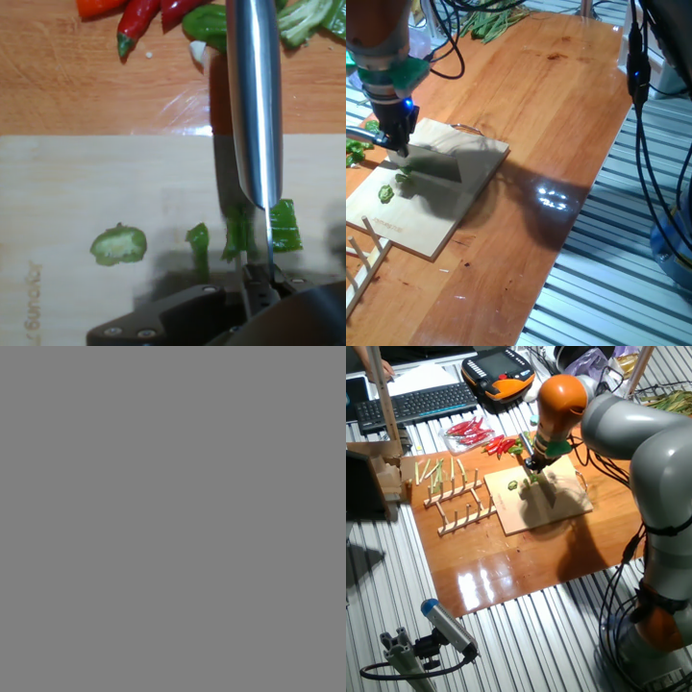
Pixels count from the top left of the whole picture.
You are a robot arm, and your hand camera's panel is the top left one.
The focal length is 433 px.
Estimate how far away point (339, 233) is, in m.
0.293
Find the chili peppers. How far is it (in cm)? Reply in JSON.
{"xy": [118, 243], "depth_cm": 29.2}
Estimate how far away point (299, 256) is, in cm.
29.1
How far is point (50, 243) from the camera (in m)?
0.293
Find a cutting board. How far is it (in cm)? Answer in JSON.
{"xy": [66, 192], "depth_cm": 29.4}
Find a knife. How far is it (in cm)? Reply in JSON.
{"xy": [255, 96], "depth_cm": 18.5}
